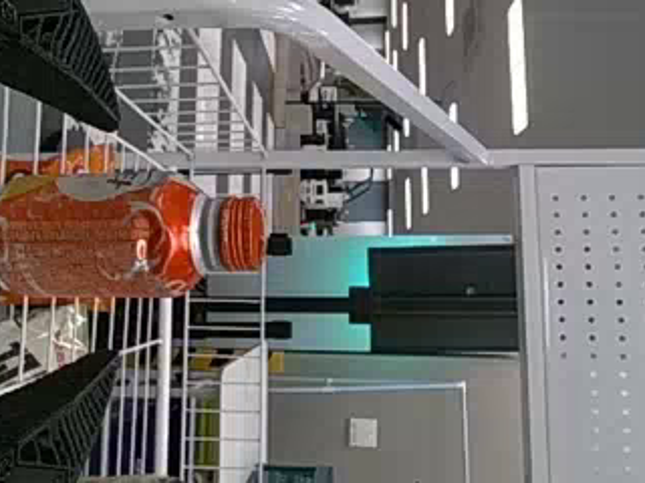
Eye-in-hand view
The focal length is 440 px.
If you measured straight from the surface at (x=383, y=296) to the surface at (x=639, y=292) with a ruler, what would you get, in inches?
35.3

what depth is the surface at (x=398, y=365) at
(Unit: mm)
2006

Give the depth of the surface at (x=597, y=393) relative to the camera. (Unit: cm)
40.7

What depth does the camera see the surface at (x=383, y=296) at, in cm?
129.6

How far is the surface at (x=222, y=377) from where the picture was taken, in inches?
40.0

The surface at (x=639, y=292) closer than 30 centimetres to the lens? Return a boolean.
False

